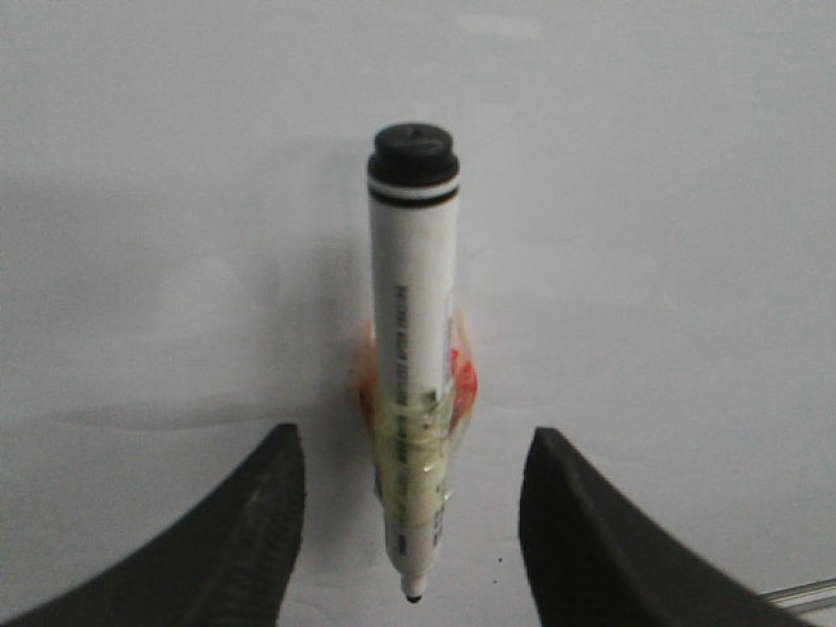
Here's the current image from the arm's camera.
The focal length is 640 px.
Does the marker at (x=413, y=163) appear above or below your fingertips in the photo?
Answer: The marker at (x=413, y=163) appears above the fingertips in the photo.
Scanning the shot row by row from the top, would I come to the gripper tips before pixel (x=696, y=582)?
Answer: Yes.
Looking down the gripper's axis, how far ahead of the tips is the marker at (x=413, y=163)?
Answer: The gripper's remaining advance to be level with the marker at (x=413, y=163) is 0.3 inches.
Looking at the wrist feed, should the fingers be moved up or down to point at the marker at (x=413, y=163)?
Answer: The gripper, to aim squarely at the marker at (x=413, y=163), must move in the image up.
